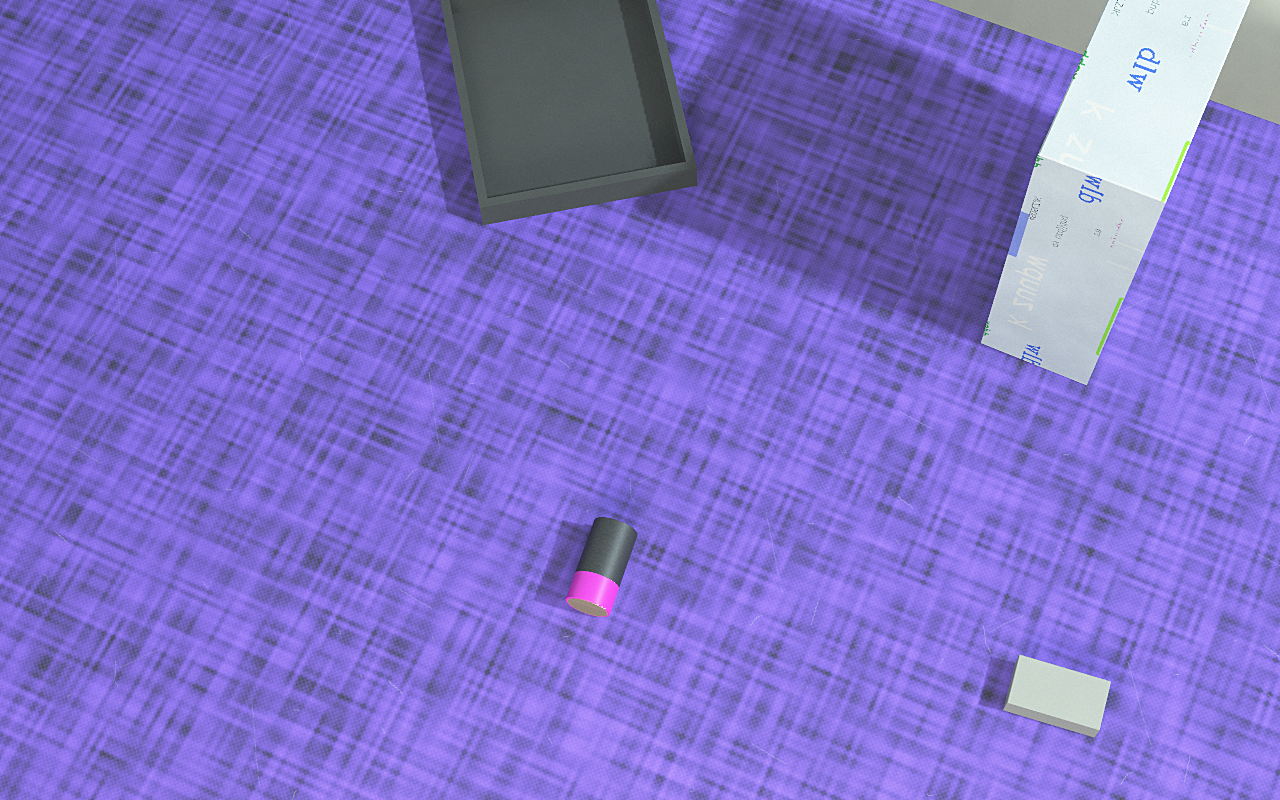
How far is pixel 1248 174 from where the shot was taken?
4.011 feet

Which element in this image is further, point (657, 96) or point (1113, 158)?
point (657, 96)

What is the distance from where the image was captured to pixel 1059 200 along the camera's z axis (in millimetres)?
1011

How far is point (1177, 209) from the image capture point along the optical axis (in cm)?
121.4

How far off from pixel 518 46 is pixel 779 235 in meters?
0.213

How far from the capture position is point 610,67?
126.2 cm

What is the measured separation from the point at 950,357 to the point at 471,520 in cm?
29.7

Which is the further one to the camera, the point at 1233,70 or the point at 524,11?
the point at 1233,70

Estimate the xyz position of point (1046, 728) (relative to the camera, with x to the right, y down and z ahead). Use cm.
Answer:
(22.1, 17.9, 108.5)

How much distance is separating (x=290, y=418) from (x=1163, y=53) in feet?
1.742

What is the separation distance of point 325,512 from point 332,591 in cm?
4.8

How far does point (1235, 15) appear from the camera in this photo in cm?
101.4

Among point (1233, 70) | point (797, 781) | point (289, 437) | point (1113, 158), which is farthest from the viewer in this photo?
point (1233, 70)

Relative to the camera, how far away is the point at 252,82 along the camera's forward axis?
4.159ft

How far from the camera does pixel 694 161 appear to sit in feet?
3.973

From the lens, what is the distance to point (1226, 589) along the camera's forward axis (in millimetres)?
1115

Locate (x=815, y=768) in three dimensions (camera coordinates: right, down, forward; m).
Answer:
(0.095, 0.199, 1.079)
